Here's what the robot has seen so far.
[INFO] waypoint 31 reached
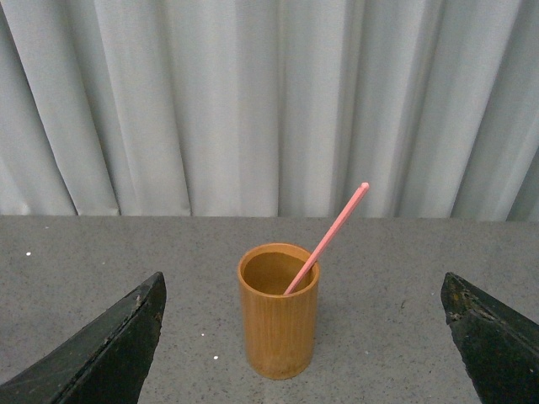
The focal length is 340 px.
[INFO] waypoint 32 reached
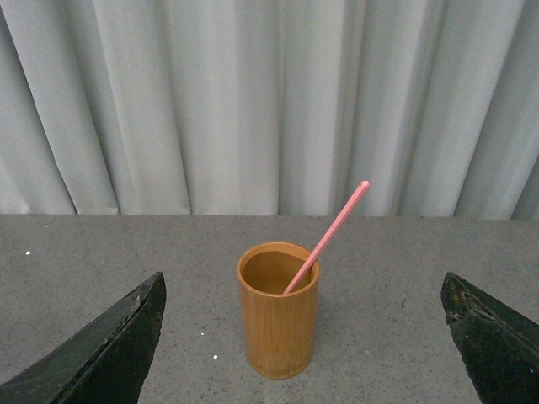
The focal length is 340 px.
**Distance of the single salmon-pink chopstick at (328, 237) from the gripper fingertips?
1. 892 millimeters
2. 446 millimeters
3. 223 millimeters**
3.

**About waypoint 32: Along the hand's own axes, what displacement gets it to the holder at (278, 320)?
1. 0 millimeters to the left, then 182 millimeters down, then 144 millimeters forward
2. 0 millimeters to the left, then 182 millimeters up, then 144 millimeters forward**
1.

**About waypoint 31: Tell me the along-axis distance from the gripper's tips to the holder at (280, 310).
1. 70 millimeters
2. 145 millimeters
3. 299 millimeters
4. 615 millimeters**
2.

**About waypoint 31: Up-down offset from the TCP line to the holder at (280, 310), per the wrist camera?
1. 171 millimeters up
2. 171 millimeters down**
2.

